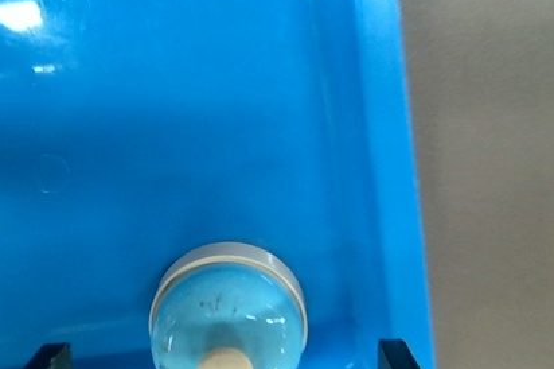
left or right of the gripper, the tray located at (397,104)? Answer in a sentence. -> To bring the tool in line with the tray located at (397,104), nudge it right.
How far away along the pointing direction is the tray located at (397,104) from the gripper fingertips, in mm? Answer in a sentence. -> The forward distance from the fingertips along the gripper's pointing direction to the tray located at (397,104) is 16 mm.
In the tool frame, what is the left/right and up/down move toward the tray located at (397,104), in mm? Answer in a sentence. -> The sideways and vertical offset from the gripper's axis to the tray located at (397,104) is 57 mm to the right and 77 mm up.
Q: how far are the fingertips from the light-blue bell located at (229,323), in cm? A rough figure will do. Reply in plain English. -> Straight-line range from the fingertips to the light-blue bell located at (229,323): 2 cm.
